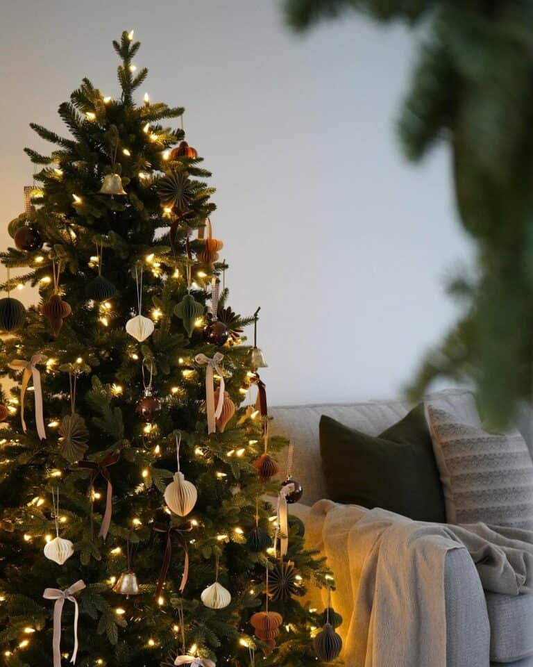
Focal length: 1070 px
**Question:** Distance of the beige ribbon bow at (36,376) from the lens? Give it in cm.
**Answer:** 269.0 cm

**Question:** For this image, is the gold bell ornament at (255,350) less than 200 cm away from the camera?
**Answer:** no

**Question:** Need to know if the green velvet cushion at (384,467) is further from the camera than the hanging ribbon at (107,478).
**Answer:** yes

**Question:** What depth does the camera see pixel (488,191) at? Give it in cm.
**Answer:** 116.1 cm

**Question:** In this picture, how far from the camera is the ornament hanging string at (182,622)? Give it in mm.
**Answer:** 2696 mm

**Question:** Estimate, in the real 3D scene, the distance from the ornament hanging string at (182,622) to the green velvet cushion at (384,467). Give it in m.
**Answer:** 1.178 m

